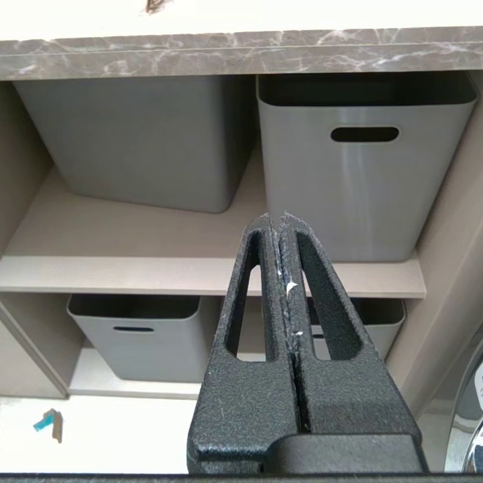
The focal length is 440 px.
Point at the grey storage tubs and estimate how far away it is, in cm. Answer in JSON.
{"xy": [366, 168], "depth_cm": 55.9}
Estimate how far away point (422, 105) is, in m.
0.492
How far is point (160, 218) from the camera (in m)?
0.825
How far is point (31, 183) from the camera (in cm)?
86.4
